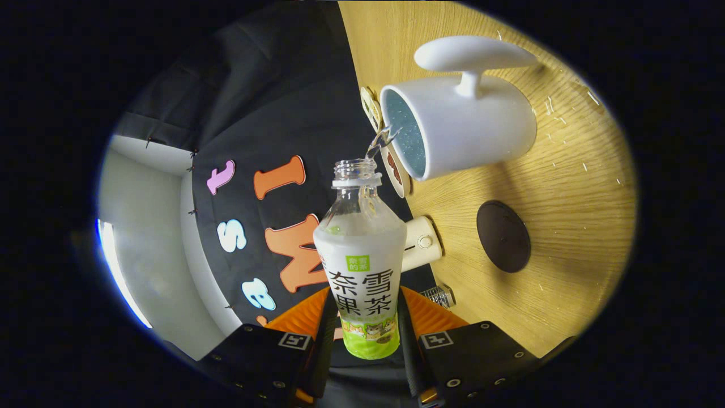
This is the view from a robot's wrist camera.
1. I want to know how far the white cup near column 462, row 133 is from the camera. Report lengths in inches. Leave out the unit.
4
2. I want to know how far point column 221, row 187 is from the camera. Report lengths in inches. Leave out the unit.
34
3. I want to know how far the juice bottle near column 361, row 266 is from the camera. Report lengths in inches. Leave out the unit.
4
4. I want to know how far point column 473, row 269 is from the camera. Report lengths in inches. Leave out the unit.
12
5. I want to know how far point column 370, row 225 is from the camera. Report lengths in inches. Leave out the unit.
4
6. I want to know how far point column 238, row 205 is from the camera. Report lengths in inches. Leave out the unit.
33
